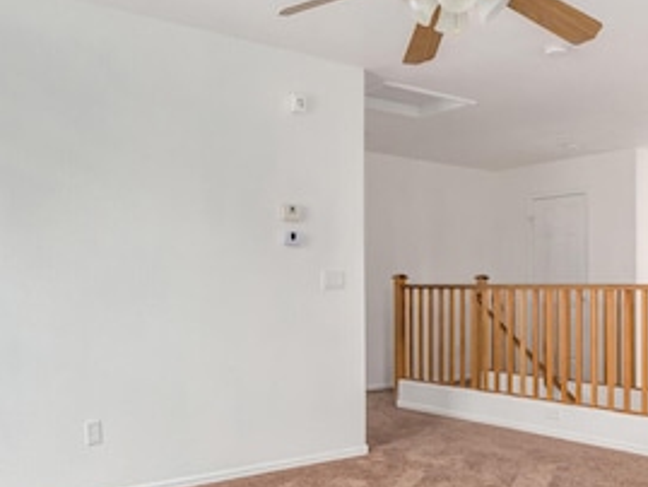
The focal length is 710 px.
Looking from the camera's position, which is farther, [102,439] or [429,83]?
[429,83]

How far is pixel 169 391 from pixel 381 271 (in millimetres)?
4148

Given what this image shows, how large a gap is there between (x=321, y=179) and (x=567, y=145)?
3.81 m

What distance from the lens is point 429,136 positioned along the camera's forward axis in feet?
22.7

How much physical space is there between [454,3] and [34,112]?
2.15m

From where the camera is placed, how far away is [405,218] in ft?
26.2

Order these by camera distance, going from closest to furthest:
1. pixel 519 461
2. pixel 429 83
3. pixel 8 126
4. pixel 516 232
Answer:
pixel 8 126 < pixel 519 461 < pixel 429 83 < pixel 516 232

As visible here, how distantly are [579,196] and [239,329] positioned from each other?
5262 mm

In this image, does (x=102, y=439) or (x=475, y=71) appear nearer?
(x=102, y=439)

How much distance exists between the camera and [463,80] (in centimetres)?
510

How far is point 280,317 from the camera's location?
4.36 meters

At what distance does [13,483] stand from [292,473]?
59.5 inches

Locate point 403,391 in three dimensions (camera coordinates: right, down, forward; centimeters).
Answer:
(74, 137, 644)

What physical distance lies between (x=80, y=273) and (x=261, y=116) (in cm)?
142

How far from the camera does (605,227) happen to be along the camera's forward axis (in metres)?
7.76

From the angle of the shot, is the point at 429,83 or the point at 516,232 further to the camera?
the point at 516,232

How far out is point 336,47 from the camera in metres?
4.41

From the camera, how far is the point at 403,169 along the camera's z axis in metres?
8.02

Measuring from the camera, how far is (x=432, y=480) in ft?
13.0

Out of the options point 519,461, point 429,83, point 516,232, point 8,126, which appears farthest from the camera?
point 516,232

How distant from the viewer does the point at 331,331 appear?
457 cm

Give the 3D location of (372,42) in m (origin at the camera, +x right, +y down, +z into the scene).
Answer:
(0.30, -1.18, 4.31)

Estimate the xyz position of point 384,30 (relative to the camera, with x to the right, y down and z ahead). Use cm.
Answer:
(35, -119, 410)
